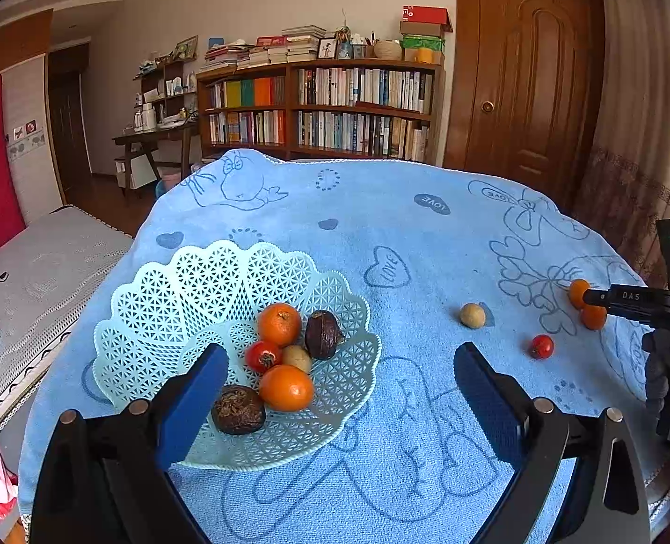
**how far is it point (422, 46) to point (279, 308)
Give it in cm.**
144.8 centimeters

**how far is it point (421, 251) to point (453, 36)
Give it in cm.**
145.6 centimeters

**how far is it point (534, 292) to point (282, 51)
Give it in cm.**
166.0 centimeters

**If I'm looking through this camera, how far away is point (282, 51), in cm?**
124.4 centimeters

**Estimate the distance between the camera and point (453, 36). Give it in cm.**
103.3 centimeters

**Taking point (279, 308) as the closer one, how much farther is point (534, 292), in cm?**
7.5 centimeters

**Find the distance between point (178, 302) and the camera. Give it in cm.**
24.3 centimeters

**distance from camera to point (422, 46), in cm?**
102.7 centimeters

